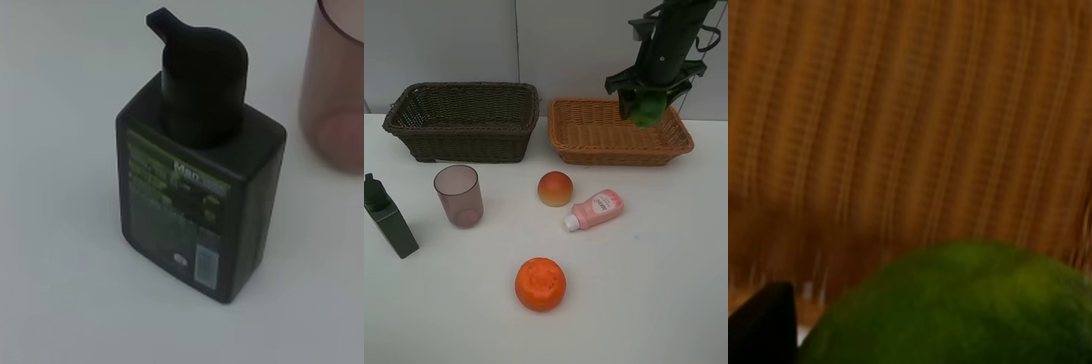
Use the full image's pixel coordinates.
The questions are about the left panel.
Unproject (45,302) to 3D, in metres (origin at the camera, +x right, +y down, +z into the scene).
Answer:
(-0.064, 0.057, 0.404)

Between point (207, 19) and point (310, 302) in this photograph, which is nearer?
point (310, 302)

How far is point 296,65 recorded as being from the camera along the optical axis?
496mm

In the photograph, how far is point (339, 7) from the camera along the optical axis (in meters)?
0.404

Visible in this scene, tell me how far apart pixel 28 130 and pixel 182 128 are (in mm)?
167

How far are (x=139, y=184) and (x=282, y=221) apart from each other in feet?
0.323

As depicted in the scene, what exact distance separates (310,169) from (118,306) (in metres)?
0.126

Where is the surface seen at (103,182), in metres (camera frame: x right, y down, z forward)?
(-0.041, 0.000, 0.446)

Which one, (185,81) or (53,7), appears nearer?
(185,81)

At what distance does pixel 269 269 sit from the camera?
1.367 feet

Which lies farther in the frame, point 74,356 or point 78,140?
point 78,140

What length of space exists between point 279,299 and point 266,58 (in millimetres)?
156

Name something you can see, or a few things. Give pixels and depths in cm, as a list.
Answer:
- green bottle (197, 180): 33.3 cm

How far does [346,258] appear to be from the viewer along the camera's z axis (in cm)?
42.1

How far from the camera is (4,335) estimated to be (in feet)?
1.292

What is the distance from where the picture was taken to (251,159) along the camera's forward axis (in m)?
0.324

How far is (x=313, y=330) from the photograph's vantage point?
399 millimetres

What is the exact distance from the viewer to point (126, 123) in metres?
0.337
